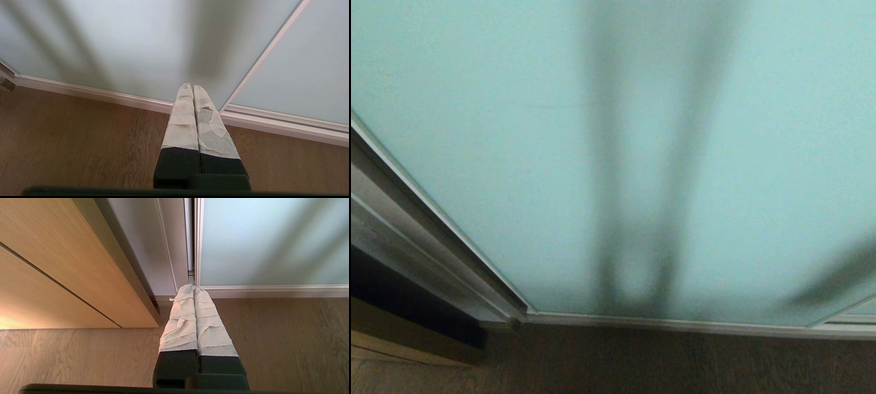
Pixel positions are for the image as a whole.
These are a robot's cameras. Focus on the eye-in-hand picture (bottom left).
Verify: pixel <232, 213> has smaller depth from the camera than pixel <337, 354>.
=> yes
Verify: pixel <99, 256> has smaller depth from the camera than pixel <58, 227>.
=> no
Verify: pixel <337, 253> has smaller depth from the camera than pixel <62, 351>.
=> yes
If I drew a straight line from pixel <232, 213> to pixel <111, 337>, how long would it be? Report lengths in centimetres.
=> 67.4 centimetres
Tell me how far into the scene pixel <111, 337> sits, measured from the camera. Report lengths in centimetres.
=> 79.0 centimetres
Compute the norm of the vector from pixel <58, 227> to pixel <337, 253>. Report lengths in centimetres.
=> 73.4 centimetres
